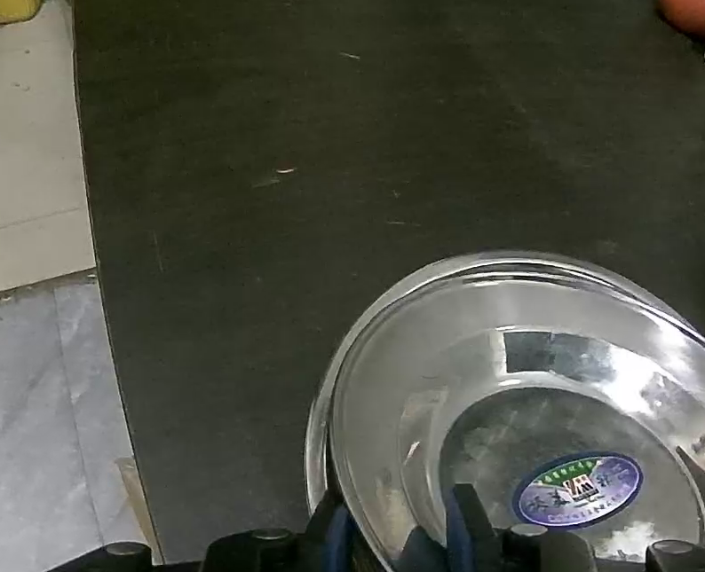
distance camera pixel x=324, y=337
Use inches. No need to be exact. approx. 10 inches
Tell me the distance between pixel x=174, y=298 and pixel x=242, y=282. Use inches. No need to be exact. approx. 1 inch
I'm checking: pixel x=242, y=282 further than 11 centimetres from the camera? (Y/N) Y
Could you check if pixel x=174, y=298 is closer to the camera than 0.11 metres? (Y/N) N
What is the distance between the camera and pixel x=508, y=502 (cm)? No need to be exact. approx. 18 centimetres
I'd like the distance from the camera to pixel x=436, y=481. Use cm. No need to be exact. approx. 18 centimetres
